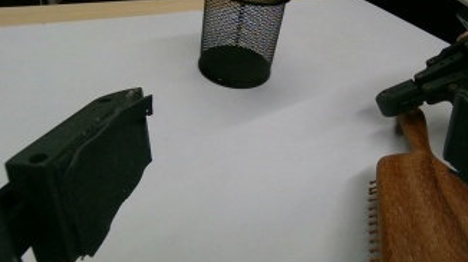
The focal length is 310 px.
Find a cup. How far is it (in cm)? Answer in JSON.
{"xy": [249, 52], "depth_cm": 30.9}
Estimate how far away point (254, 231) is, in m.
0.209
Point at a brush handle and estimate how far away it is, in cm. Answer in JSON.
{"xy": [438, 232], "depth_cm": 18.2}
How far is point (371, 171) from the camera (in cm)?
27.8
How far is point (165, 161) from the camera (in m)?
0.239
